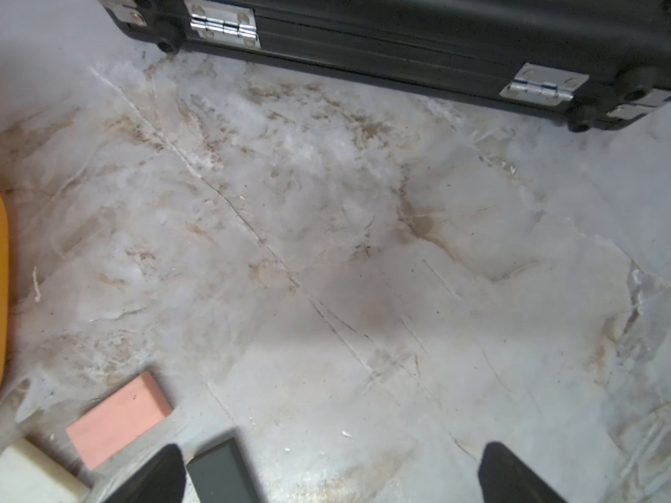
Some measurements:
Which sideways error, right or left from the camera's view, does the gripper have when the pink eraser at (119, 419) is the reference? right
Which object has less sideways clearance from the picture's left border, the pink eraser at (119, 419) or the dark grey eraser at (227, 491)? the pink eraser
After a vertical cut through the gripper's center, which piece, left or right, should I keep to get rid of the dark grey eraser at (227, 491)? right
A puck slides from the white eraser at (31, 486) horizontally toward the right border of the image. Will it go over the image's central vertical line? yes
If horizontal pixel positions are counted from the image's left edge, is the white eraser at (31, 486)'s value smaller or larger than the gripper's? smaller
